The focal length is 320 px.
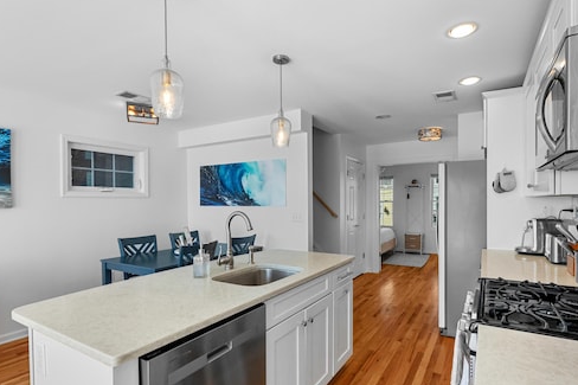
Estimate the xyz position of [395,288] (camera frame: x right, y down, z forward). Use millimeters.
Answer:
(1629, 1468, 4752)

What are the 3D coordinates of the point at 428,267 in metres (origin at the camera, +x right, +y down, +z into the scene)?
(2.85, 1.53, 6.33)

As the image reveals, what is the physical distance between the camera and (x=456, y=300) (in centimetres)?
300

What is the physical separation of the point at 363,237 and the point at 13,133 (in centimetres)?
488

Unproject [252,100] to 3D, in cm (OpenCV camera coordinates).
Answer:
(-36, -96, 343)

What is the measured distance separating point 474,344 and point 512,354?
233 millimetres

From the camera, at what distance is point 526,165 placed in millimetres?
2308

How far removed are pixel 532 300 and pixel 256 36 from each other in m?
2.07

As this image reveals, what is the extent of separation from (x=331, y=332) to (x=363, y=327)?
1.33 metres

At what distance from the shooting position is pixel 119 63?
8.58ft

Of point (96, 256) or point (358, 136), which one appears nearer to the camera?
point (96, 256)

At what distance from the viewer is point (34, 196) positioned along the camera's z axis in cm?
343

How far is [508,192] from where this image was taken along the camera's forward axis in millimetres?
2693

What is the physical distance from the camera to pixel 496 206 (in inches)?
108

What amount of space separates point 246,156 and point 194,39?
2288 millimetres

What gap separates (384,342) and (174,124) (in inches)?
148

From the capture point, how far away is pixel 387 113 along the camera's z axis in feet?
12.5

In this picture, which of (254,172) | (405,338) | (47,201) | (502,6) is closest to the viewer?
(502,6)

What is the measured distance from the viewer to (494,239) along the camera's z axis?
2.75 metres

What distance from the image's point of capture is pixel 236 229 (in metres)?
4.54

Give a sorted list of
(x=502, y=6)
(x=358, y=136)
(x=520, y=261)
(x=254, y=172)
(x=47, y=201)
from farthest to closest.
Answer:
(x=358, y=136)
(x=254, y=172)
(x=47, y=201)
(x=520, y=261)
(x=502, y=6)

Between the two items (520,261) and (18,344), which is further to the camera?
(18,344)

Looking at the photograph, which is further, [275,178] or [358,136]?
[358,136]
